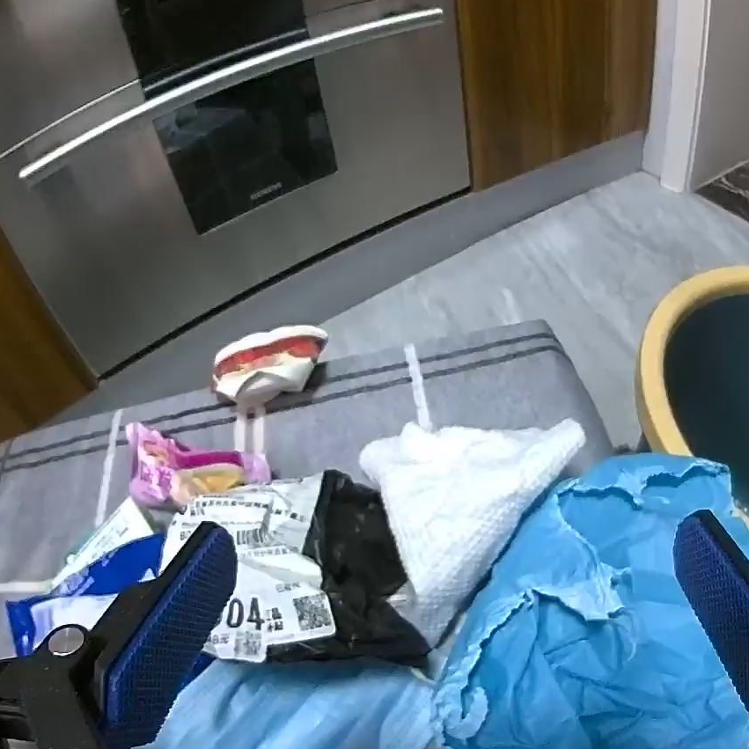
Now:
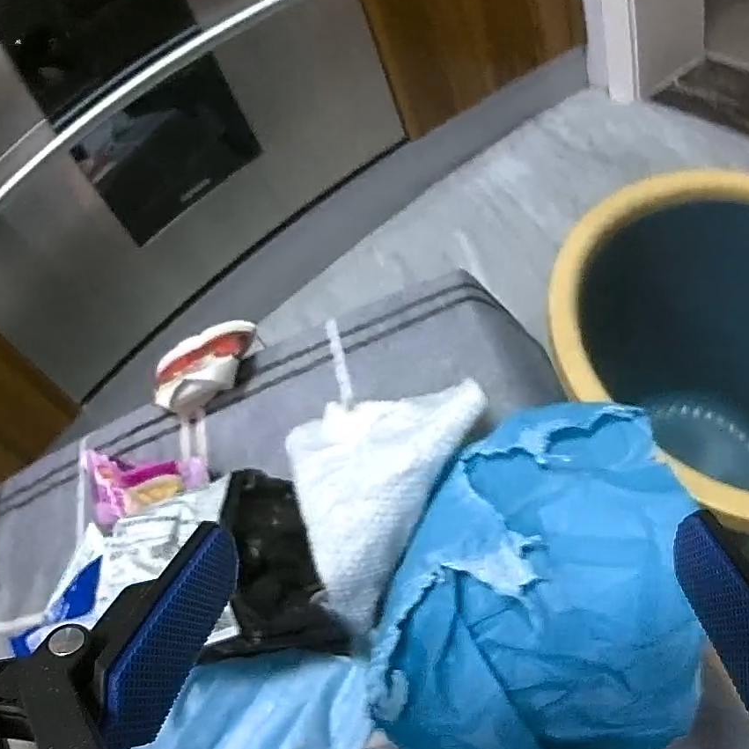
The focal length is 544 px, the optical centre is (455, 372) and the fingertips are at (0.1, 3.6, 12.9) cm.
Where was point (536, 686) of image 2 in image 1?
[604, 714]
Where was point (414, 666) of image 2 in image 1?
[494, 686]
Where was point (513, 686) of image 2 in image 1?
[583, 713]
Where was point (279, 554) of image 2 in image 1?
[356, 562]
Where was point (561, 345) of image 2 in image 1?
[651, 401]
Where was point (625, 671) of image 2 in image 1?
[687, 705]
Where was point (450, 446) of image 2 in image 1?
[549, 479]
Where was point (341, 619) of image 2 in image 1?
[417, 634]
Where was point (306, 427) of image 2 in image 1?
[386, 442]
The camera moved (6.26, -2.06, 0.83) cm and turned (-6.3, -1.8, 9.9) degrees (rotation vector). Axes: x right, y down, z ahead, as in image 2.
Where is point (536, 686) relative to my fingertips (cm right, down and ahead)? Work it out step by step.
Same point in image 1: (604, 714)
Lens distortion: too large to triangulate
Estimated depth ~ 20.8 cm
Right of the camera ~ 3.5 cm
Down from the camera ~ 13.8 cm
From the fingertips = (right, down, depth) - fingertips = (3.5, 13.8, 20.8) - (0.1, 3.6, 12.9) = (3.4, 10.2, 7.9) cm
Would closing now pinch that exact spot? no
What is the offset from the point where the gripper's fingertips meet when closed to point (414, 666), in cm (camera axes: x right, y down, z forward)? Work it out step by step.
Same point in image 1: (494, 686)
Lens distortion: too large to triangulate
Estimated depth ~ 21.5 cm
Right of the camera ~ -1.8 cm
Down from the camera ~ 13.0 cm
From the fingertips = (right, down, depth) - fingertips = (-1.8, 13.0, 21.5) - (0.1, 3.6, 12.9) = (-1.9, 9.4, 8.6) cm
Would closing now pinch that exact spot? no
